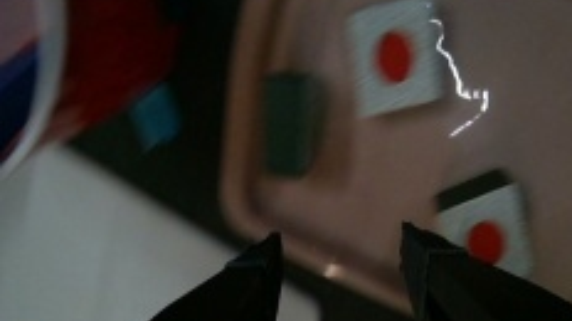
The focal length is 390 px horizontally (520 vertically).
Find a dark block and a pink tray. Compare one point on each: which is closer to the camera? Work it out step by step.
Dark block: pixel (297, 119), depth ≈ 22.9 cm
Pink tray: pixel (528, 35), depth ≈ 20.2 cm
Depths: 20.2 < 22.9
Closer: pink tray
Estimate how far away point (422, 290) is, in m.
0.12
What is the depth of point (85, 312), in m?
0.29
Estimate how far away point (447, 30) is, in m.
0.21
